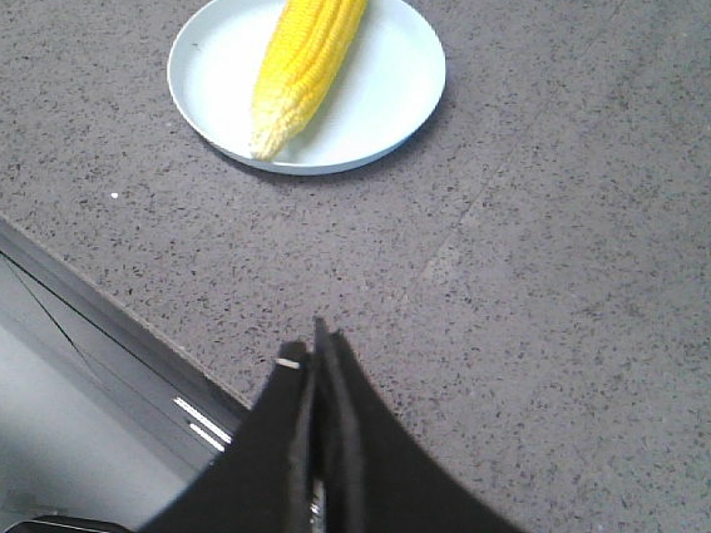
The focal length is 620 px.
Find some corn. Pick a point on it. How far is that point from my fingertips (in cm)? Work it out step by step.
Where the fingertips would meet: at (321, 386), depth ≈ 11.7 cm
Corn: at (319, 21), depth ≈ 39.0 cm
Ahead = object depth − fingertip depth = 39.0 − 11.7 = 27.3 cm
Right of the fingertips ≈ 0.5 cm
Down from the fingertips ≈ -15.5 cm
Total distance = √(ahead² + right² + down²) = √(27.3² + 0.5² + (-15.5)²) = 31.4 cm
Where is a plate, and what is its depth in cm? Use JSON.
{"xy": [386, 88], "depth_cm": 42.0}
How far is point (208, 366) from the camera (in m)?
0.312
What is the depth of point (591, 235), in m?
0.357
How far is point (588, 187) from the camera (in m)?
0.376
